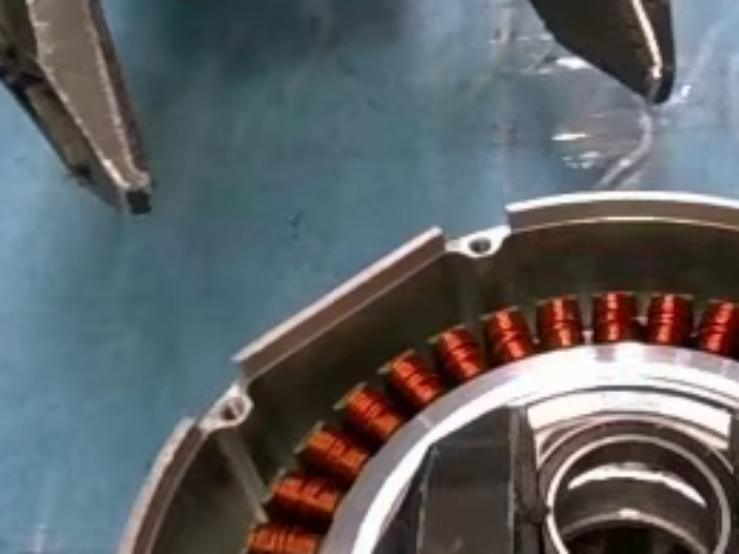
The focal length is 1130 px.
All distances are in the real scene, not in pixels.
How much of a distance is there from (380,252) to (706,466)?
84mm

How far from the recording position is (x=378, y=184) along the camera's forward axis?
0.19m

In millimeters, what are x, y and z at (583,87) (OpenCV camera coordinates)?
(38, -33, 197)

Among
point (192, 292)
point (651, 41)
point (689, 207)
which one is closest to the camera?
point (689, 207)

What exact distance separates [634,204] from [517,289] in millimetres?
16

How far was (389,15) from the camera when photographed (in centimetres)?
22.1

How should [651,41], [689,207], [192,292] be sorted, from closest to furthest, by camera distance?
[689,207], [651,41], [192,292]

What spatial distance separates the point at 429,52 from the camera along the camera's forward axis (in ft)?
0.69

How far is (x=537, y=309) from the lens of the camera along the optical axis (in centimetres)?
12.4

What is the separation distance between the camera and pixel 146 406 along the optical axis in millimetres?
162

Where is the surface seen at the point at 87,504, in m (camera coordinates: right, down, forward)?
(-0.036, 0.030, 0.152)

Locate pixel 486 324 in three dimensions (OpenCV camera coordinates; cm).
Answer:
(1.3, 0.5, 12.4)

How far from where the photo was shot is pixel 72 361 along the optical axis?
0.17 meters

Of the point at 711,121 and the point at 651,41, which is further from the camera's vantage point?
the point at 711,121

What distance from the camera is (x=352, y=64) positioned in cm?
21.2

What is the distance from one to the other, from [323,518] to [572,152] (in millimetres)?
94

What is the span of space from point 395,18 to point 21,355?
0.10 meters

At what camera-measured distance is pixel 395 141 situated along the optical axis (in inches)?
7.67

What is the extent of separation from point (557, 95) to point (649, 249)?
7.9 centimetres

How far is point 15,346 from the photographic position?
17.4cm

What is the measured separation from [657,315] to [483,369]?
20 mm

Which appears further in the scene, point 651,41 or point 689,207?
point 651,41
